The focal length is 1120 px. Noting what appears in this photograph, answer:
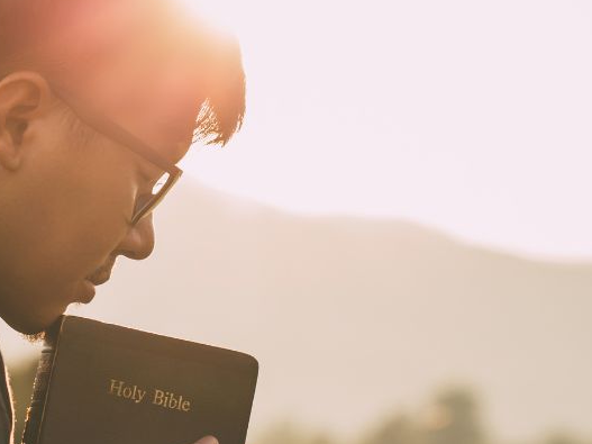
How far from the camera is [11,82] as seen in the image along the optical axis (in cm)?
178

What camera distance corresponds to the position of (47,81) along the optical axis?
1.85 m

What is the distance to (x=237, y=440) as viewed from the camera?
2.13m

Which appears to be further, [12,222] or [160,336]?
[160,336]

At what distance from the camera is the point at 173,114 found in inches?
80.8

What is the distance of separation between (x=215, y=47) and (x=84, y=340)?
0.61m

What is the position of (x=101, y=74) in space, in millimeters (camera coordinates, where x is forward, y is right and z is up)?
(1903, -332, 251)

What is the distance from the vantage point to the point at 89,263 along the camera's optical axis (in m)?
1.97

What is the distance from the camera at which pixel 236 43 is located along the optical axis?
2.23m

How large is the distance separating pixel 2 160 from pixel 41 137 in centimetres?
8

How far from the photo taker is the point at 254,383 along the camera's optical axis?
220 cm

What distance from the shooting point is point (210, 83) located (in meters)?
2.15

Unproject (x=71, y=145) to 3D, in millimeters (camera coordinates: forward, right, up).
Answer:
(1875, -380, 129)

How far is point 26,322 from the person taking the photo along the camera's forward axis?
197 centimetres

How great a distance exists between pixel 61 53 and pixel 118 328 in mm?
545

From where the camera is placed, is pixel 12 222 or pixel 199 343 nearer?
pixel 12 222

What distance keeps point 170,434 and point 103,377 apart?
0.55 ft

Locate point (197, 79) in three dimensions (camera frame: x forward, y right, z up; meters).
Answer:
(2.11, -0.19, 0.27)

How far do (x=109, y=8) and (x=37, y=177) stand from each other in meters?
0.34

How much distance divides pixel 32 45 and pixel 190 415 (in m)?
0.74
